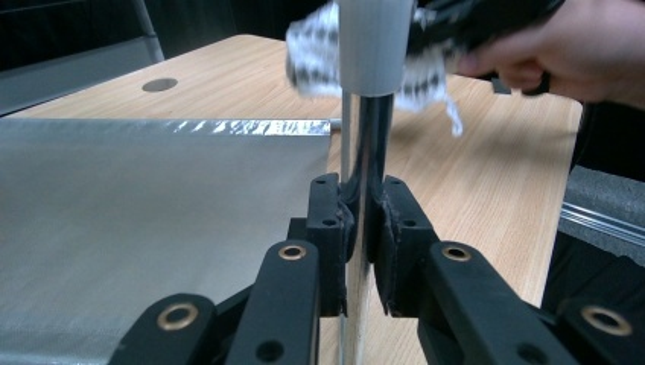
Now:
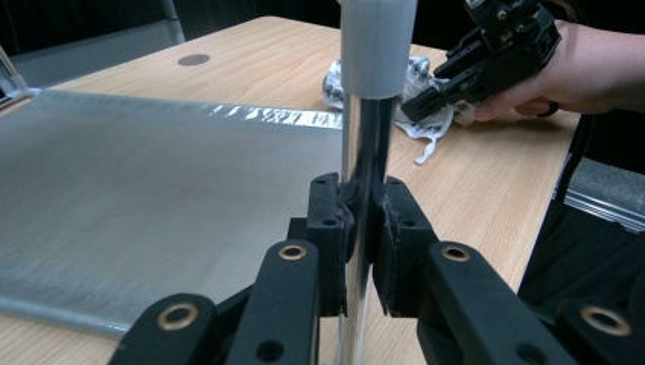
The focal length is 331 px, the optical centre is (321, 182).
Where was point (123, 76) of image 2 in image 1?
[81, 105]
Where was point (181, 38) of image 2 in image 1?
[160, 57]
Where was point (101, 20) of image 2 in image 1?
[74, 38]
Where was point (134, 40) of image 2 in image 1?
[110, 58]
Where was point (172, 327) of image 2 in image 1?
on the gripper
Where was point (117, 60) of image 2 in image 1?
[93, 78]
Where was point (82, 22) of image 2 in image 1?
[55, 40]
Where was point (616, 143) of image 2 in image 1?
[601, 152]
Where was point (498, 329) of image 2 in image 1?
on the gripper
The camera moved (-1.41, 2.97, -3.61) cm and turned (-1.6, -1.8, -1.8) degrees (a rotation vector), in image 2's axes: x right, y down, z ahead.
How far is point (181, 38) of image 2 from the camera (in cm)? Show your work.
Same point in image 1: (160, 57)
Lens distortion: small
With the camera's turn undone = (160, 57) rotated by (1.6, 1.8, 1.8) degrees = (175, 43)
Parallax in x = 175 - 181 = -6 px, too small to triangulate
Depth ≈ 162.5 cm
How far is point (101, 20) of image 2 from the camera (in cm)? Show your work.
Same point in image 1: (74, 38)
Lens distortion: small
With the camera's turn undone = (74, 38) rotated by (1.6, 1.8, 1.8) degrees = (92, 23)
Parallax in x = 92 - 101 = -9 px, too small to triangulate
Depth ≈ 146.9 cm
